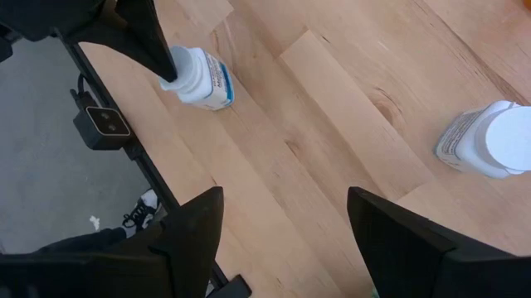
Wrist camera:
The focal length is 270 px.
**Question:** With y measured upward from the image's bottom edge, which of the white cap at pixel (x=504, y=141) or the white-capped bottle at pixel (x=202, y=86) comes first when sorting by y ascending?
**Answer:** The white cap

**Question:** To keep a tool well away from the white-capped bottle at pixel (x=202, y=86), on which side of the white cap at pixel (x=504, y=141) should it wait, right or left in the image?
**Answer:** Right

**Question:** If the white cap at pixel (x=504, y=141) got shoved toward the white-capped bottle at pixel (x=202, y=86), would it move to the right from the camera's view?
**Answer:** No

